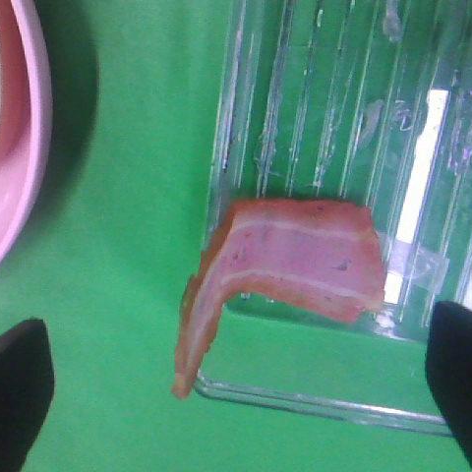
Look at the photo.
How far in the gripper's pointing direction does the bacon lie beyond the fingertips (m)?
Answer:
0.080 meters
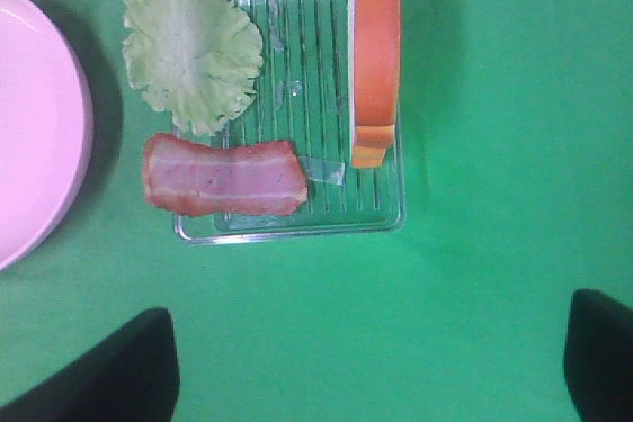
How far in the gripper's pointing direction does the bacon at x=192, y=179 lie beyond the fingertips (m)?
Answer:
0.219 meters
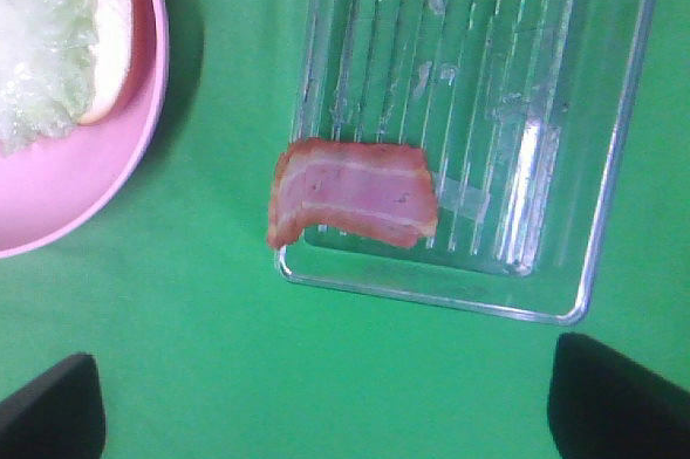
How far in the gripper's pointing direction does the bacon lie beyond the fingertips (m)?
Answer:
0.175 meters
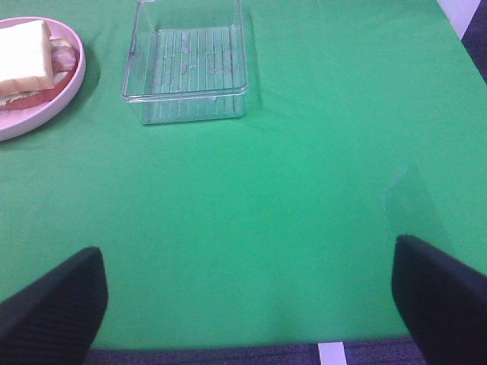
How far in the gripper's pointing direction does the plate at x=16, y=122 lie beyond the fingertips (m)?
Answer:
0.300 meters
